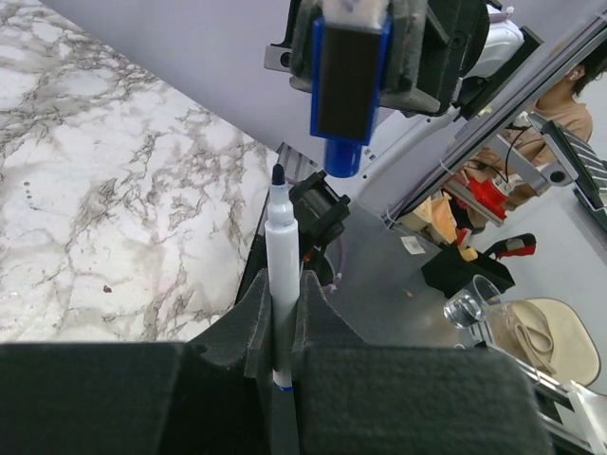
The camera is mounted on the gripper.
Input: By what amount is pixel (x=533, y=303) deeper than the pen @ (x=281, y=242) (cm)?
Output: 127.3 centimetres
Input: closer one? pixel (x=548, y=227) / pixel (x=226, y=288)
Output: pixel (x=226, y=288)
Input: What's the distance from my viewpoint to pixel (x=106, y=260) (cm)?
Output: 41.5 centimetres
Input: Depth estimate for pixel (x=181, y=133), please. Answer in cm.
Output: 63.6 centimetres
